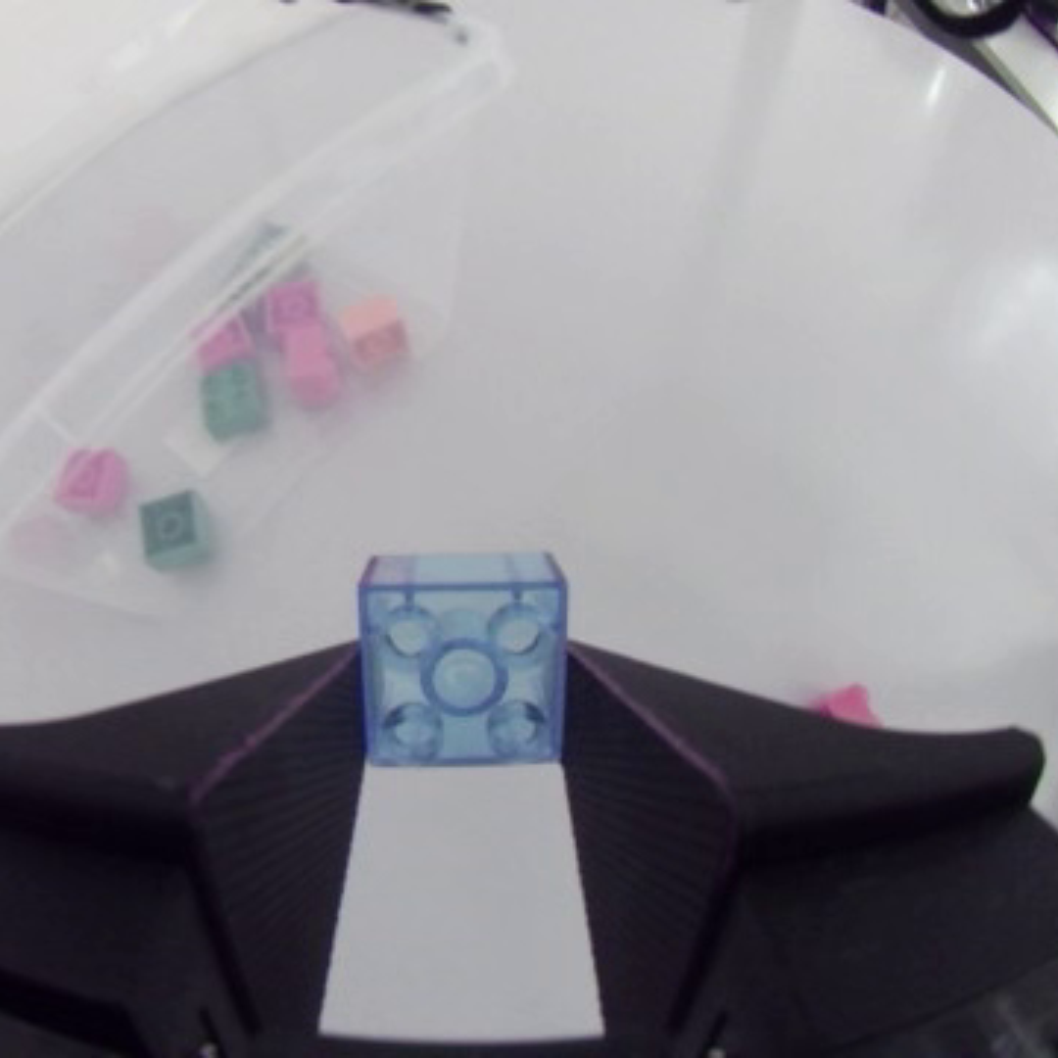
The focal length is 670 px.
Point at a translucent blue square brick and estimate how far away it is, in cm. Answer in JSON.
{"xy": [462, 612], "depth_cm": 9.7}
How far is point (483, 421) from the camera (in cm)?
34.3
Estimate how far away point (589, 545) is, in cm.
31.2
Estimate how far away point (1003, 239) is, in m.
0.397
